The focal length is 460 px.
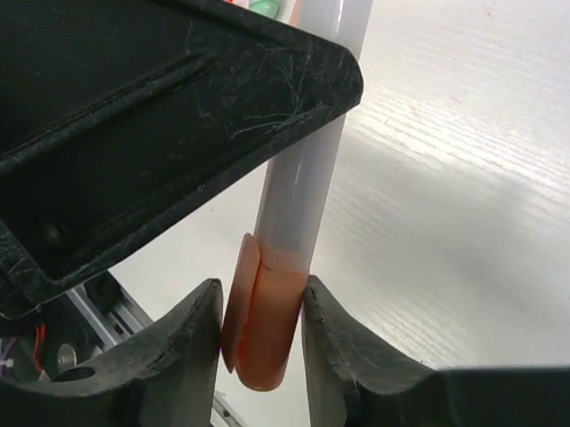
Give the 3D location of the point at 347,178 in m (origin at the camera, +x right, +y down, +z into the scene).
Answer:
(0.037, -0.021, 0.277)

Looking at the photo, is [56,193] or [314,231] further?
[314,231]

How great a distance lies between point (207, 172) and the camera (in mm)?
96

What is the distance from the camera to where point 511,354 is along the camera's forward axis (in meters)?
0.215

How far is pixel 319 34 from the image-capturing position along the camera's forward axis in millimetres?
109

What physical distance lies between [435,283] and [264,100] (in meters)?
0.176

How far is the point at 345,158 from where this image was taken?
0.280 meters

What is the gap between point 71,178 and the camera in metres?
0.086

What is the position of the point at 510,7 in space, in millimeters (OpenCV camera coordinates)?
(114, -104, 235)

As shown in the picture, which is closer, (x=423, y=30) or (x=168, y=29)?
(x=168, y=29)

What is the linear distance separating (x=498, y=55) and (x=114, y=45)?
8.32 inches

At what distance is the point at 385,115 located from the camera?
0.878ft

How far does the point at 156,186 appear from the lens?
0.092 m

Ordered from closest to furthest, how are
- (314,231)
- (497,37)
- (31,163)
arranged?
(31,163), (314,231), (497,37)

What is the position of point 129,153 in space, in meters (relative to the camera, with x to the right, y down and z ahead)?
(-0.030, -0.012, 0.089)

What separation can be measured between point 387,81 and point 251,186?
0.369 feet

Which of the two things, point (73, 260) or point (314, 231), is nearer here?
point (73, 260)

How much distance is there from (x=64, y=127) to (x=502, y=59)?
22.1cm

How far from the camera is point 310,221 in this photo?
11.9 cm

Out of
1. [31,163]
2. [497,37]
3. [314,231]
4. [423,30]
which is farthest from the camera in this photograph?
[423,30]

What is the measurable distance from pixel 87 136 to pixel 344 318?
2.62 inches

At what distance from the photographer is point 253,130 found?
9.8 centimetres

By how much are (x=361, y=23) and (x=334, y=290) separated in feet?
0.621
